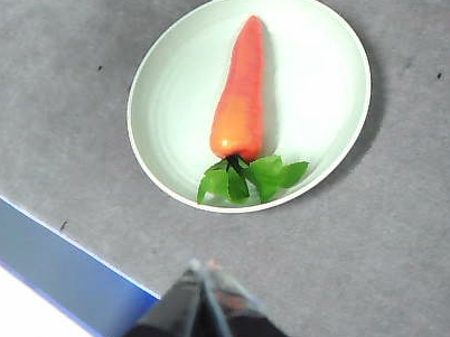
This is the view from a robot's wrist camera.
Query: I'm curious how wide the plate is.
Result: Looks like 19.9 cm.
